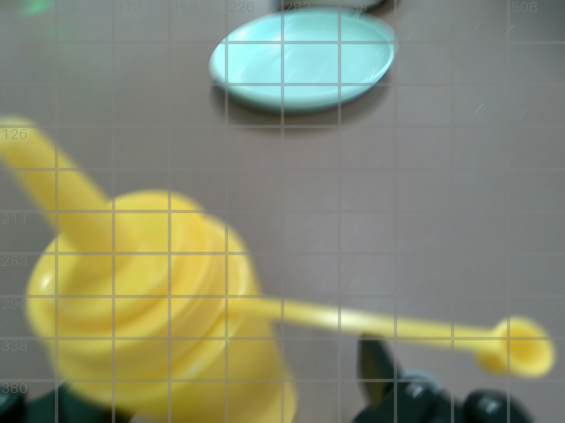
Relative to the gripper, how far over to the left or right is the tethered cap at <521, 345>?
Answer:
5.9 cm right.
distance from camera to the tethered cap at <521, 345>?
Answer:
~7.0 cm.
